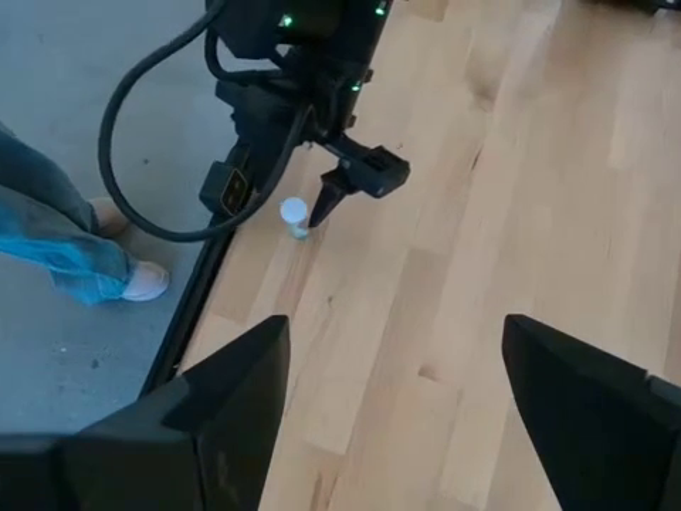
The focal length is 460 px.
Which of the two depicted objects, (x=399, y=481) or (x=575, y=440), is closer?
(x=575, y=440)

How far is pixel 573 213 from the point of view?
1.662ft

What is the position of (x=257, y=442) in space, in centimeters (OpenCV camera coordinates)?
(-1.5, 3.3, 8.2)

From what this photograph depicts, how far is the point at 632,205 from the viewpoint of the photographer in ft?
1.66

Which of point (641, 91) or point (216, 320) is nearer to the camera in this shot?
point (216, 320)

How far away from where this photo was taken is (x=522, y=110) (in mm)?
545

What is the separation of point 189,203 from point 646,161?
1.21 m

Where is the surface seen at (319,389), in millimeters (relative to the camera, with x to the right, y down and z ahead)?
(-21, 137, 470)

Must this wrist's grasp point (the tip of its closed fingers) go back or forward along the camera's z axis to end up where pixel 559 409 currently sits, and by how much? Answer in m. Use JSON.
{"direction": "back", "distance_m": 0.030}

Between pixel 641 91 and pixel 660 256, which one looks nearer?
pixel 660 256

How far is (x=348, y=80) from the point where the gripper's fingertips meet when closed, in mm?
278

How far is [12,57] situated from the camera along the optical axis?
1.59m

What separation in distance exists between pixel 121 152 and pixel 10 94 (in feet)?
1.55

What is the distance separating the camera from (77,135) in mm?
1493

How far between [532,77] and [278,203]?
34.9cm

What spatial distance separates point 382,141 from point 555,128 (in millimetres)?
207

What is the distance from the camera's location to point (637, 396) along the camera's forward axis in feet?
0.20

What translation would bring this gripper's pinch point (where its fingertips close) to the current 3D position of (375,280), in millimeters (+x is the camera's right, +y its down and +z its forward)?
(25, 9, 389)

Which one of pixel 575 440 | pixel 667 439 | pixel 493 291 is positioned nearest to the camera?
pixel 667 439

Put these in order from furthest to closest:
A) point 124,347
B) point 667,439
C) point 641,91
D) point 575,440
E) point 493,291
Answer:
point 124,347 > point 641,91 > point 493,291 > point 575,440 > point 667,439

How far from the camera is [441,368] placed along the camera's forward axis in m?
0.47

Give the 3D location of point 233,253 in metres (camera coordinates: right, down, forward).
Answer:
(-0.120, -0.003, 0.516)

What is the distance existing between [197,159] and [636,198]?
123.9cm

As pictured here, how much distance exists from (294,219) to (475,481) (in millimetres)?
310

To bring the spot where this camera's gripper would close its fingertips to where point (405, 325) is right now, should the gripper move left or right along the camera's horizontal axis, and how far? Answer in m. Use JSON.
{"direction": "right", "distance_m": 0.055}

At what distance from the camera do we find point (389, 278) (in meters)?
0.50

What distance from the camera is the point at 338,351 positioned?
47.9 centimetres
